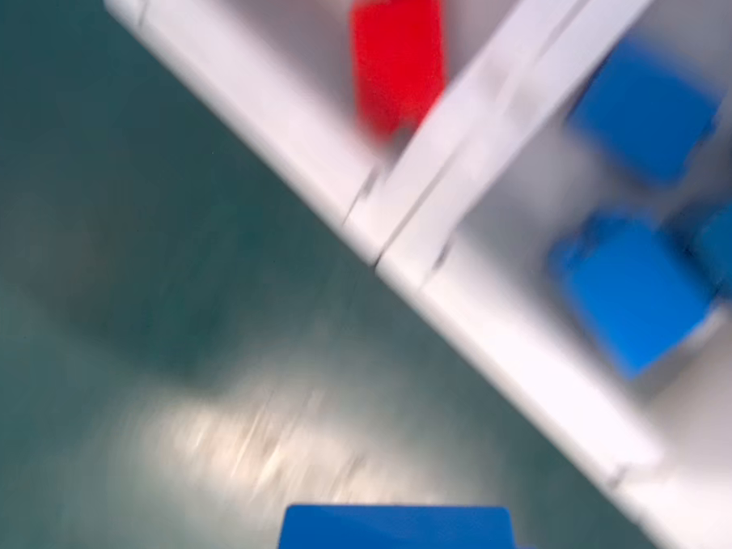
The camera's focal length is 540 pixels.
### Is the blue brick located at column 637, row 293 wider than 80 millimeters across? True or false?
False.

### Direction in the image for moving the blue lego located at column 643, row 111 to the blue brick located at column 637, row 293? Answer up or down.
Down.

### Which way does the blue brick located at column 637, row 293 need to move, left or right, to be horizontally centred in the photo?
Left.

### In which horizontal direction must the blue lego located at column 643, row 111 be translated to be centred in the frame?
Left.

